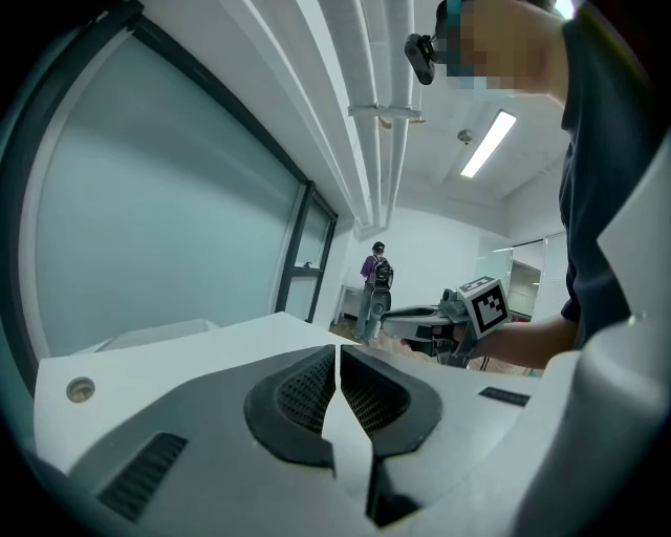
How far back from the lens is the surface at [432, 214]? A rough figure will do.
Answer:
The depth is 291 centimeters.
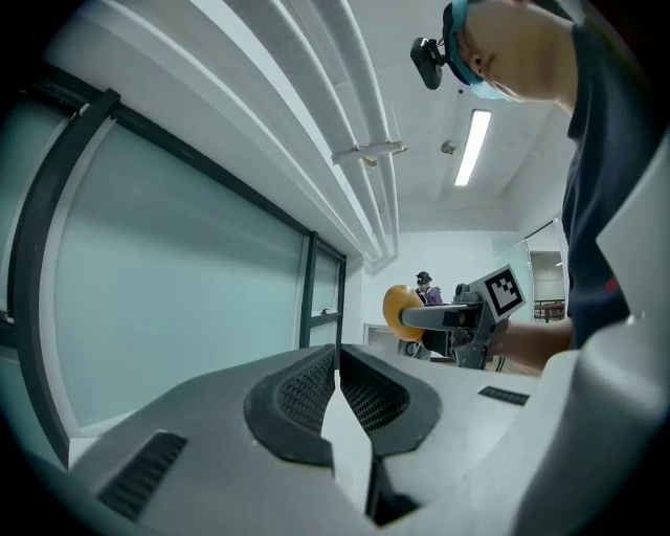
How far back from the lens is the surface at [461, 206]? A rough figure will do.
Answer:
The depth is 277 centimeters.
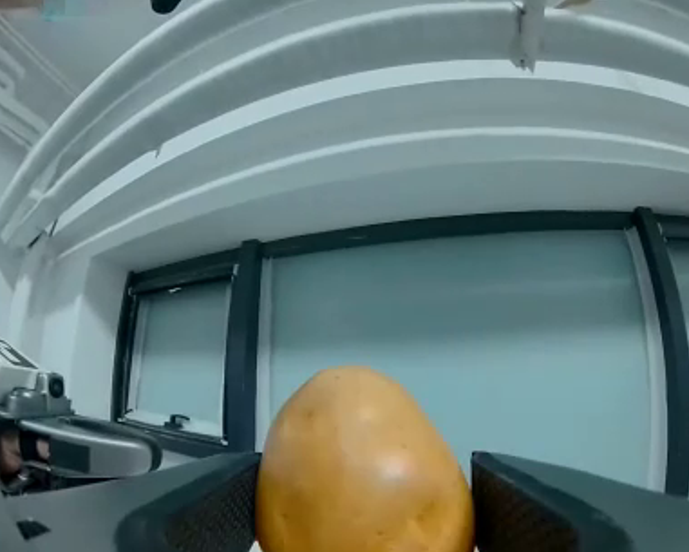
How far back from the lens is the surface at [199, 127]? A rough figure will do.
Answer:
The depth is 93 centimeters.
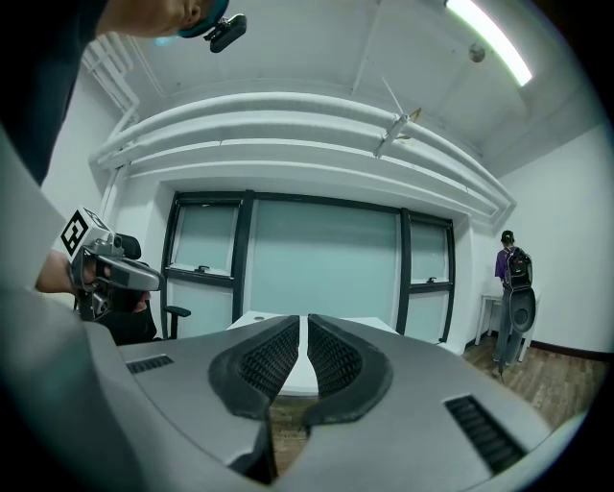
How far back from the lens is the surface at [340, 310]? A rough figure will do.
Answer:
The depth is 138 centimeters.
